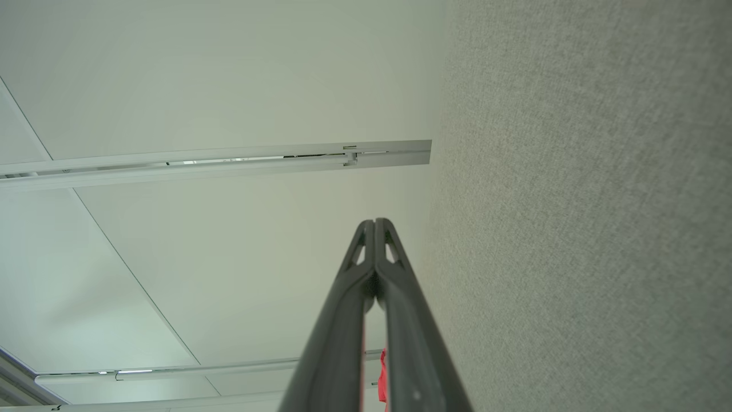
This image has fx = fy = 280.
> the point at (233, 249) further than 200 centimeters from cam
no
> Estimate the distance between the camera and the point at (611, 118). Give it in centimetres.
12.5
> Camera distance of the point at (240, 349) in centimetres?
114.8
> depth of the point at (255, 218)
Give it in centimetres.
81.5
